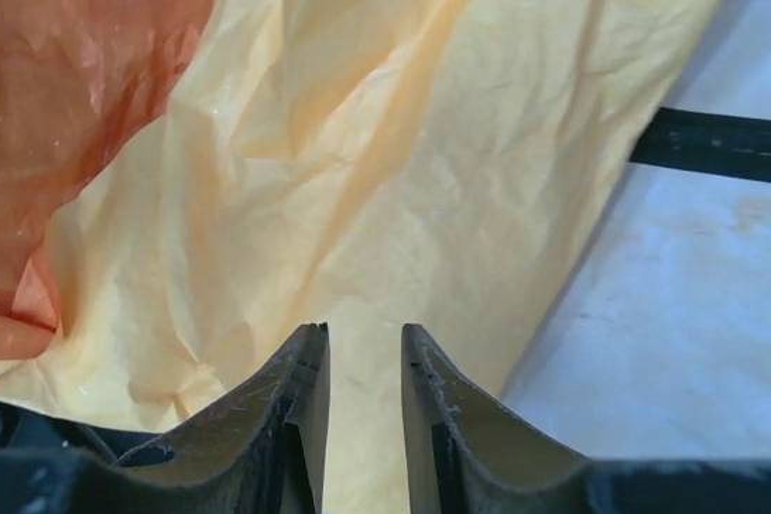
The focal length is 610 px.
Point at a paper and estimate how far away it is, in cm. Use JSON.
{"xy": [362, 185], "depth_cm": 22.7}
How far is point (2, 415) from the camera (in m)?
0.319
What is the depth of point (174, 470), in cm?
6.4
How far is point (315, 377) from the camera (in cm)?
12.0
